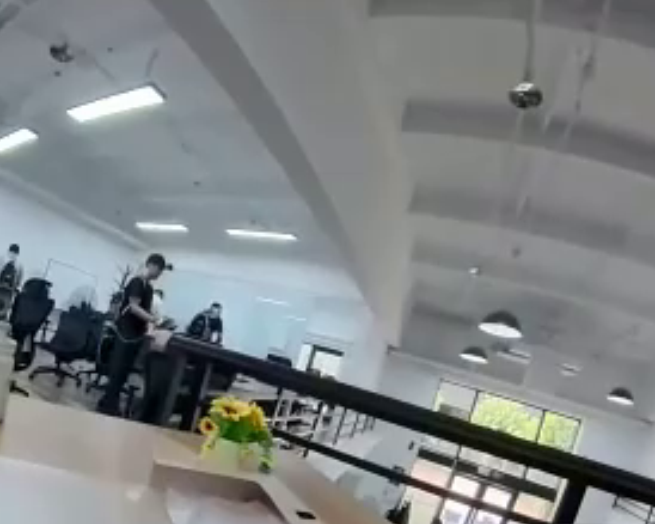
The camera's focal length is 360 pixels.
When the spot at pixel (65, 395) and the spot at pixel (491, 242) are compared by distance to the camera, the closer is the spot at pixel (65, 395).
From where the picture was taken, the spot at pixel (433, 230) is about five hundred forty-eight centimetres away.
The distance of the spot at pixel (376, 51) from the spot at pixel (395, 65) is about twenty-four centimetres.
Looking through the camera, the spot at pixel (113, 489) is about forty-one centimetres away.
